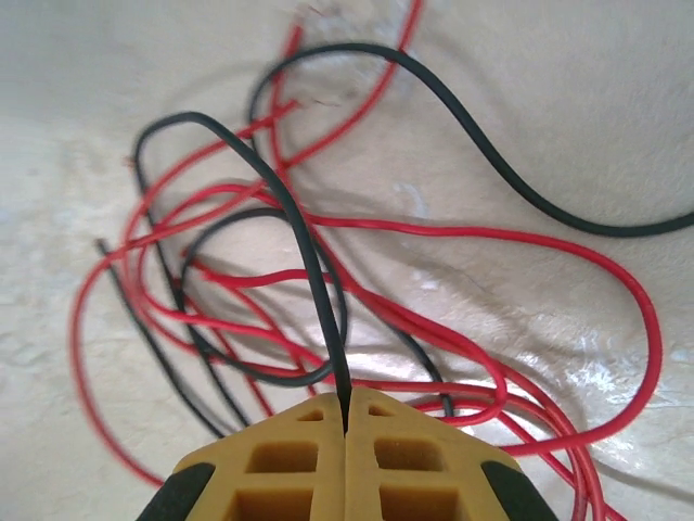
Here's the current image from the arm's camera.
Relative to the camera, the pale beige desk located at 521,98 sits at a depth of 11.7 cm.
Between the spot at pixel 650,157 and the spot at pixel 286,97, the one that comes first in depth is the spot at pixel 650,157.
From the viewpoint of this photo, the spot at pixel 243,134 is 15.1 cm away.
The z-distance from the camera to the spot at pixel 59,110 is 19.0 cm.
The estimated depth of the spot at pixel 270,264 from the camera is 16.0 cm.
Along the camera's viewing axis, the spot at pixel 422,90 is 12.7 cm out.
